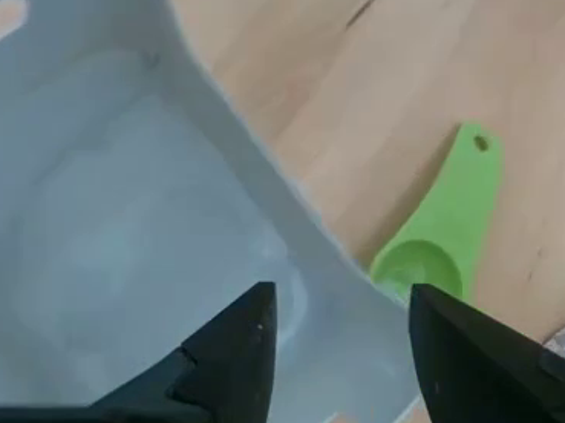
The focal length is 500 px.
(1) How much more forward travel do the fingers need to be level with the green cup at pixel (435, 239)? Report lengths in cm. Number only.
Solution: 12.4
(2) How much lateral travel brings the tool tip in line with the green cup at pixel (435, 239)? Report lengths in cm. Number only. Positive means right.
Solution: 5.6
